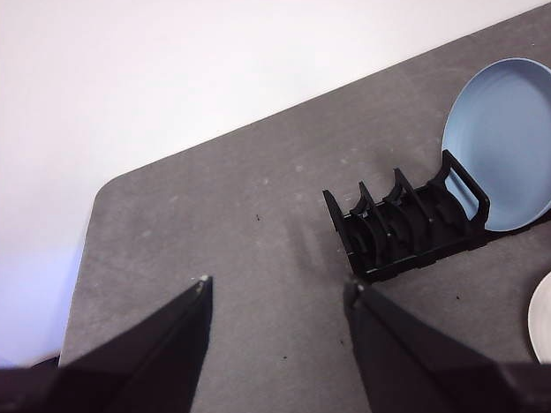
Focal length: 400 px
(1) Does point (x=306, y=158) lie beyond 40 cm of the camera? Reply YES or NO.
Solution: YES.
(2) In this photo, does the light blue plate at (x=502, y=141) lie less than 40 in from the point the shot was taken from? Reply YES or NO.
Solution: YES.
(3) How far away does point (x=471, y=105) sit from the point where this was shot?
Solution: About 52.7 cm.
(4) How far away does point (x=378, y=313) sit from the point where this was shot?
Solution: About 10.0 cm.
